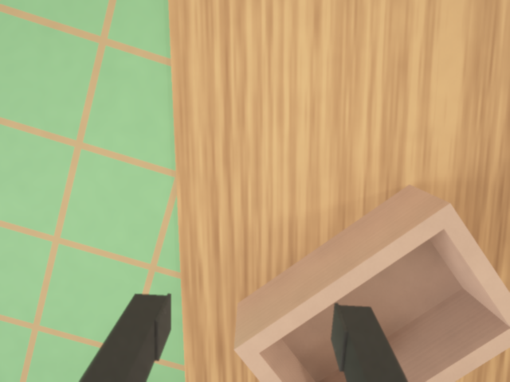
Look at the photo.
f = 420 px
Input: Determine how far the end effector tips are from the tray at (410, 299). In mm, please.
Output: 125 mm
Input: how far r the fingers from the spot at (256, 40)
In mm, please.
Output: 127 mm
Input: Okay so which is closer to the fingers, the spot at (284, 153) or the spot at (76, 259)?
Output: The spot at (284, 153)
